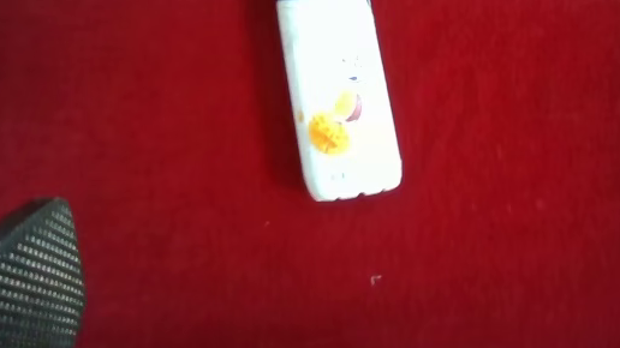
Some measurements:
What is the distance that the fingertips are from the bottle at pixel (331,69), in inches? 9.4 in.
